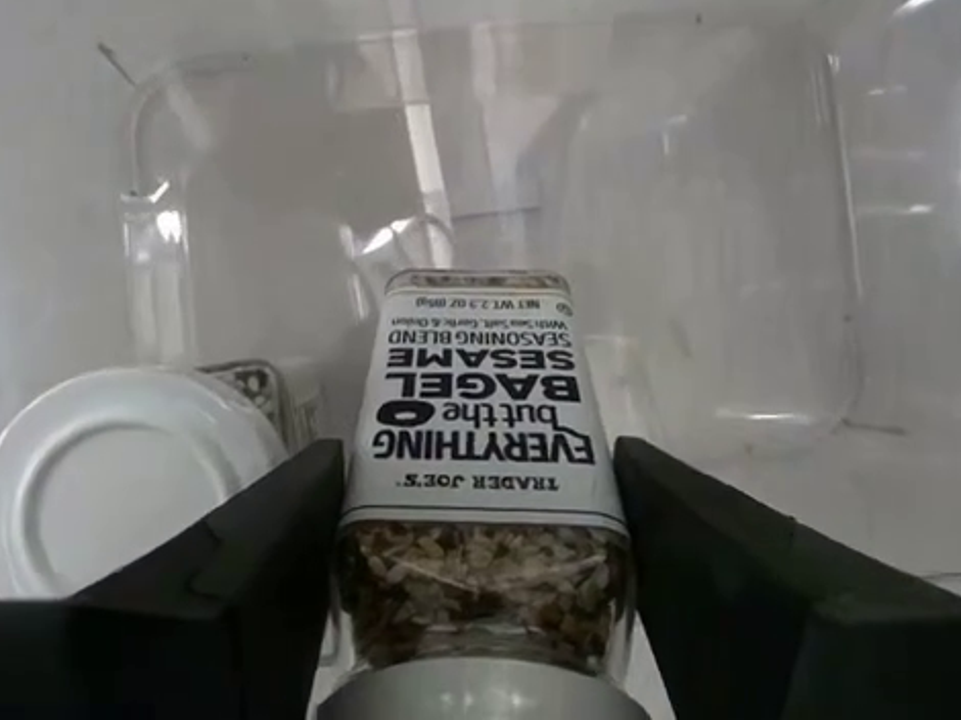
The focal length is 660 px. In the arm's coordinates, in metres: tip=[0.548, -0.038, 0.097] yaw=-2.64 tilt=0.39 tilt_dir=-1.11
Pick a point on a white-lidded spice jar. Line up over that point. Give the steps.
White-lidded spice jar: pixel (479, 393)
Spot straight below the gripper: (482, 473)
Gap right in the image: about -0.002 m
Gap up in the image: about 0.013 m
Image right, in the arm's axes = (cos(yaw), sin(yaw)) = (cos(-2.64), sin(-2.64)) = (-0.877, -0.481)
Image up, in the arm's axes = (-sin(yaw), cos(yaw)) = (0.481, -0.877)
Move = gap right * image right + gap up * image up = -0.002 * (-0.877, -0.481) + 0.013 * (0.481, -0.877) = (0.008, -0.010) m
New position = tip + move = (0.548, -0.038) + (0.008, -0.010) = (0.556, -0.048) m
Length of the move = sqrt(0.008^2 + (-0.010)^2) = 0.013 m
Lined up before the move (within 0.02 m)? 0.013 < 0.02, so yes
